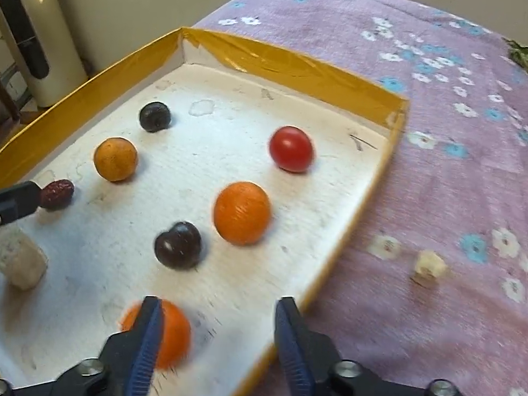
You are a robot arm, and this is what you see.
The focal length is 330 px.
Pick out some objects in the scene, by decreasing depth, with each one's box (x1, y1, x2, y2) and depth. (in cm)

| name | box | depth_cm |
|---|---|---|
| dark purple fruit | [139, 102, 171, 133] | 24.9 |
| orange fruit | [94, 137, 138, 182] | 21.5 |
| red tomato | [269, 126, 314, 173] | 20.8 |
| dark purple fruit | [154, 222, 202, 269] | 17.8 |
| orange fruit | [213, 182, 271, 246] | 17.7 |
| small wooden block | [411, 250, 448, 287] | 15.6 |
| orange fruit | [121, 299, 191, 370] | 14.6 |

